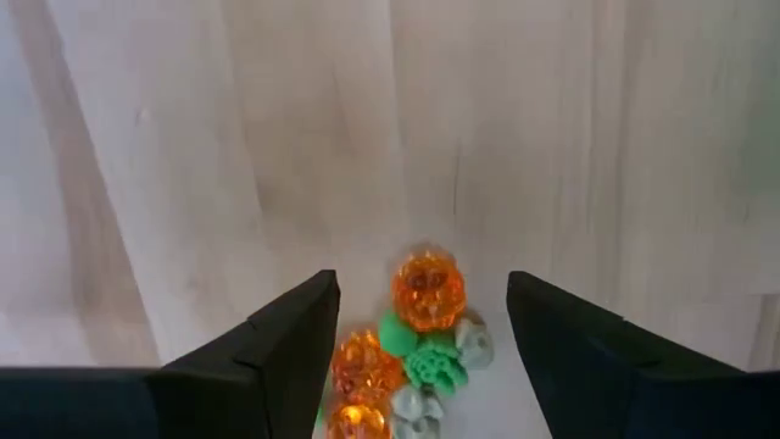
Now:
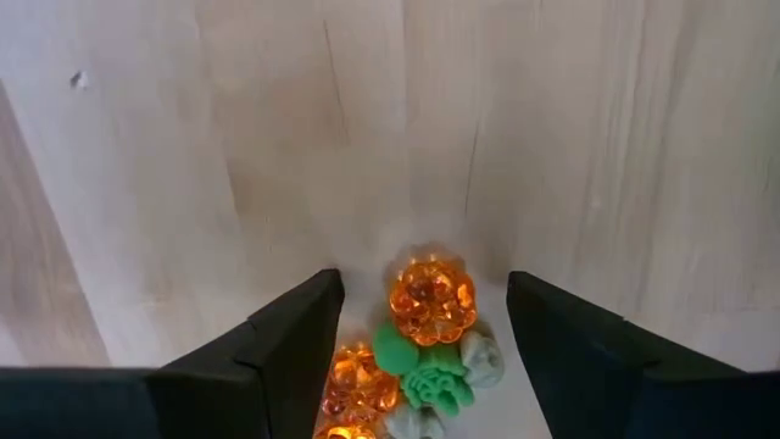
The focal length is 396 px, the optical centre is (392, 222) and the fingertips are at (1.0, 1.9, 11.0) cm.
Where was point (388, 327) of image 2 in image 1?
[390, 315]
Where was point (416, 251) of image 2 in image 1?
[413, 248]
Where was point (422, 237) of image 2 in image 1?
[417, 236]
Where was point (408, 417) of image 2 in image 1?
[411, 397]
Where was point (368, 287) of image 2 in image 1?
[373, 280]
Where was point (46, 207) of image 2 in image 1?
[114, 220]
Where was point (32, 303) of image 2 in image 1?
[97, 300]
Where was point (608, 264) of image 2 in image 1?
[583, 257]
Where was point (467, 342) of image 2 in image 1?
[459, 327]
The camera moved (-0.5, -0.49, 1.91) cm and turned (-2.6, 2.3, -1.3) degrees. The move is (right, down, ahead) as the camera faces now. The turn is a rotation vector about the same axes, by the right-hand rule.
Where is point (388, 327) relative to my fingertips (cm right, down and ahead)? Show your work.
Match in image 1: (390, 315)
Lens distortion: small
Corrected for the turn = (390, 315) rotated by (2.6, -2.3, 1.3) degrees = (372, 296)
Disparity in y = 296 - 327 = -31 px
Pixels from centre = 296 - 222 = 74 px
Depth = (focal length × move down - pixels from centre × move ahead) / disparity = (396 × (-0.49) - 74 × 1.91) / (-31) = (-194.04 - 141.34) / (-31) = -335.38 / (-31) = 10.8 cm
Right of the camera = (x - centre x) × depth / focal length = (388 - 392) × 10.8 / 396 = -0.1 cm
Down from the camera = (y - centre y) × depth / focal length = (327 - 222) × 10.8 / 396 = 2.9 cm
Offset = (right, down, depth) - fingertips = (-0.1, 2.9, 10.8) - (1.0, 1.9, 11.0) = (-1.1, 1.0, -0.2) cm
Would the fingertips close on that exact spot? yes
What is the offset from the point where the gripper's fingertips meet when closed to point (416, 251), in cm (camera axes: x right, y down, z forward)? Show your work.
Match in image 1: (413, 248)
Lens distortion: small
Corrected for the turn = (413, 248) rotated by (2.6, -2.3, 1.3) degrees = (397, 230)
Disparity in y = 230 - 251 = -21 px
Pixels from centre = 230 - 222 = 8 px
Depth = (focal length × move down - pixels from centre × move ahead) / disparity = (396 × (-0.49) - 8 × 1.91) / (-21) = (-194.04 - 15.28) / (-21) = -209.32 / (-21) = 10.0 cm
Right of the camera = (x - centre x) × depth / focal length = (416 - 392) × 10.0 / 396 = 0.6 cm
Down from the camera = (y - centre y) × depth / focal length = (251 - 222) × 10.0 / 396 = 0.7 cm
Offset = (right, down, depth) - fingertips = (0.6, 0.7, 10.0) - (1.0, 1.9, 11.0) = (-0.4, -1.2, -1.0) cm
Would the fingertips close on that exact spot? maybe
